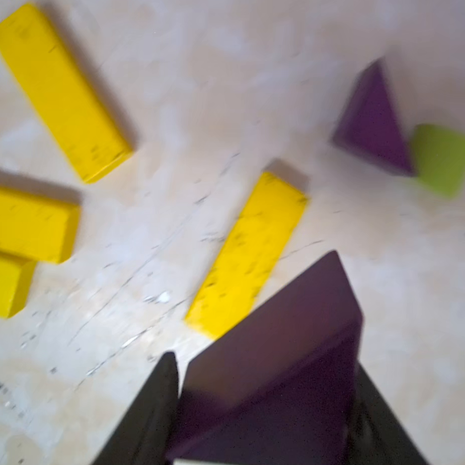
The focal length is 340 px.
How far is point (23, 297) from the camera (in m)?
0.193
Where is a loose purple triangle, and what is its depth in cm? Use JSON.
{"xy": [377, 129], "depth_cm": 16.8}
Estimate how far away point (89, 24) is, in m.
0.193
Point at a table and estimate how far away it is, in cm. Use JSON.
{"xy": [280, 15], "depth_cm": 19.3}
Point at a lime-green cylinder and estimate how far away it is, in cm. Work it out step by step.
Pixel: (442, 158)
Opposite edges: (426, 187), (451, 129)
Size in the image = sqrt((451 - 426)^2 + (187 - 129)^2) = 63 px
Physical size ≈ 3.2 cm
Depth = focal length * physical size / size in the image = 340 * 3.2 / 63 = 17.3 cm
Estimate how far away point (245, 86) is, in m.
0.195
